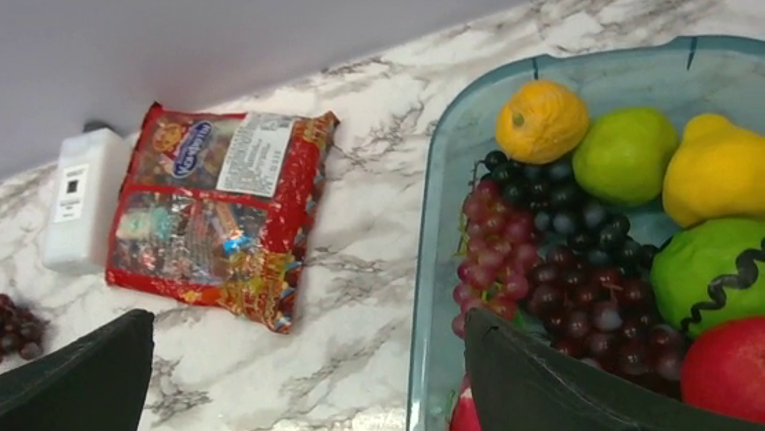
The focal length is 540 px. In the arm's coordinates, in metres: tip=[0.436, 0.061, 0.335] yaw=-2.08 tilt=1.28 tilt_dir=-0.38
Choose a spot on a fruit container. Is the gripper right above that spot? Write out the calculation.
Fruit container: pixel (690, 76)
Where the gripper would land: (482, 413)
Offset right in the image ≈ 0.178 m
Offset up in the image ≈ 0.210 m
Image right, in the arm's axes = (cos(yaw), sin(yaw)) = (cos(-2.08), sin(-2.08)) = (-0.487, -0.873)
Image up, in the arm's axes = (-sin(yaw), cos(yaw)) = (0.873, -0.487)
Move = offset right × image right + offset up × image up = 0.178 × (-0.487, -0.873) + 0.210 × (0.873, -0.487) = (0.097, -0.258) m
Target = tip + move = (0.436, 0.061) + (0.097, -0.258) = (0.533, -0.197) m
Length of the move = √(0.097² + (-0.258)²) = 0.276 m
Lined up (within 0.02 m)? 0.276 ≥ 0.02, so no
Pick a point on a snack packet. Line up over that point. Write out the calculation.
Snack packet: pixel (222, 189)
Where the gripper would land: (482, 413)
Offset right in the image ≈ -0.213 m
Offset up in the image ≈ 0.215 m
Image right, in the arm's axes = (cos(yaw), sin(yaw)) = (cos(-2.08), sin(-2.08)) = (-0.487, -0.873)
Image up, in the arm's axes = (-sin(yaw), cos(yaw)) = (0.873, -0.487)
Move = offset right × image right + offset up × image up = -0.213 × (-0.487, -0.873) + 0.215 × (0.873, -0.487) = (0.291, 0.081) m
Target = tip + move = (0.436, 0.061) + (0.291, 0.081) = (0.727, 0.142) m
Length of the move = √(0.291² + 0.081²) = 0.302 m
Lined up before the move (within 0.02 m)? 0.302 ≥ 0.02, so no
